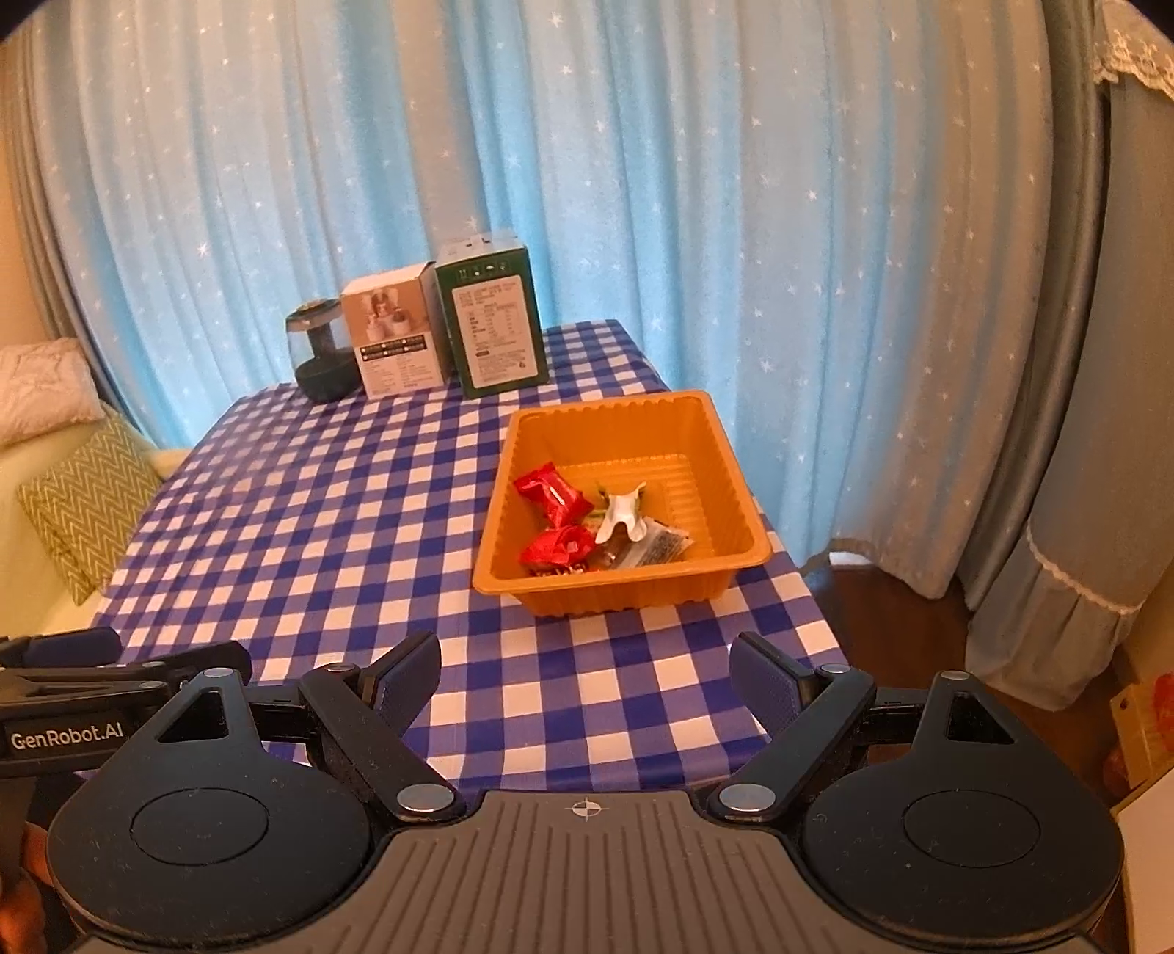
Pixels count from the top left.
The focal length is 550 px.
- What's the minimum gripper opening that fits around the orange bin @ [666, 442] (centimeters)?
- Somewhere near 21.9 cm.
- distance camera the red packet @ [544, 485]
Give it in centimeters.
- Approximately 50.6 cm.
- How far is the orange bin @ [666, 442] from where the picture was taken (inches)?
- Estimated at 23.8 in.
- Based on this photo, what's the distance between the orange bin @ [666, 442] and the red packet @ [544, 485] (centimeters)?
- Approximately 17.0 cm.
